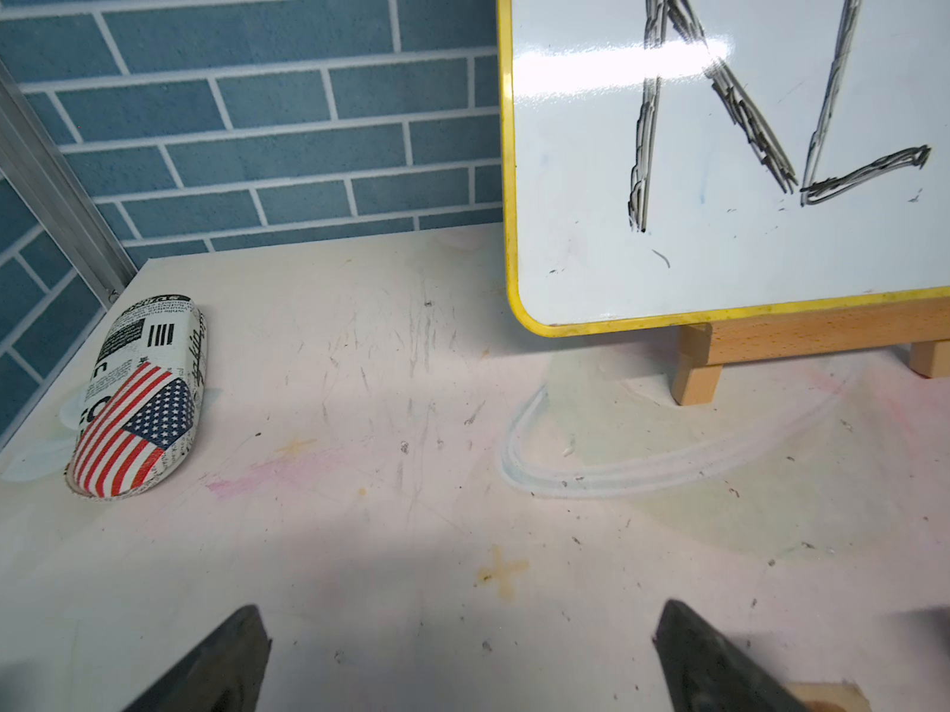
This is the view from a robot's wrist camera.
Tell me whether the wooden stand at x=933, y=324 is left or right of the end effector.
Right

Find the distance between the wooden block at x=933, y=359 and the camera. Round it.
Around 24 centimetres

For alignment with the wooden block at x=933, y=359, is a left correction of the hand required? (yes/no)
No

From the tips of the fingers, how far forward along the approach axis is the wooden stand? Round it.
Around 13 centimetres

